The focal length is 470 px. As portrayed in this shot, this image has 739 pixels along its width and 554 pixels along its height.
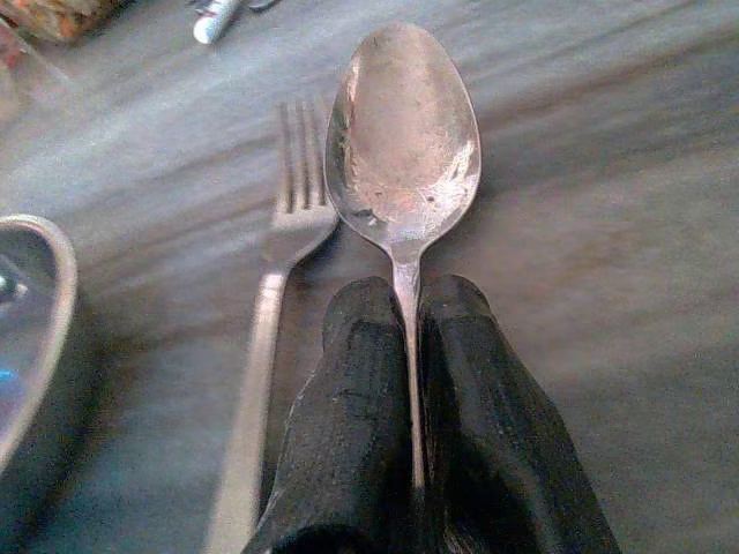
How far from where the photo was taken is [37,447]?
0.11 m

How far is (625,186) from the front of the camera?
0.10 meters

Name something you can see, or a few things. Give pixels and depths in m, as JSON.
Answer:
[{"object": "steel spoon", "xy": [405, 151], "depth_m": 0.123}]

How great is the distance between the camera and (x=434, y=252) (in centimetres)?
11.4

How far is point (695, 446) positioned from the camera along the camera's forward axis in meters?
0.07

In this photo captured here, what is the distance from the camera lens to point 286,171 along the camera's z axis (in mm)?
151

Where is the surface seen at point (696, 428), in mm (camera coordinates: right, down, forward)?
(52, 25, 73)

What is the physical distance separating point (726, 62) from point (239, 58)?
193mm

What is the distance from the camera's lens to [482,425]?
6.1cm

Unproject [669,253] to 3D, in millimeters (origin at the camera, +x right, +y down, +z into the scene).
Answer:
(59, -3, 90)

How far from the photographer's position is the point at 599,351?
84mm

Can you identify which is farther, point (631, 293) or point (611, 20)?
point (611, 20)

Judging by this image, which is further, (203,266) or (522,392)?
(203,266)

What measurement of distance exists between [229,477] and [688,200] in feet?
0.36

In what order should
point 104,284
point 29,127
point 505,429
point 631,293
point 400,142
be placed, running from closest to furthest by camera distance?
1. point 505,429
2. point 631,293
3. point 400,142
4. point 104,284
5. point 29,127

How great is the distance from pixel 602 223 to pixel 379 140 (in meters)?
0.06

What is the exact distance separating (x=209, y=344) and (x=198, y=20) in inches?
9.26

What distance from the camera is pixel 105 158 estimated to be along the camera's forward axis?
0.21 metres
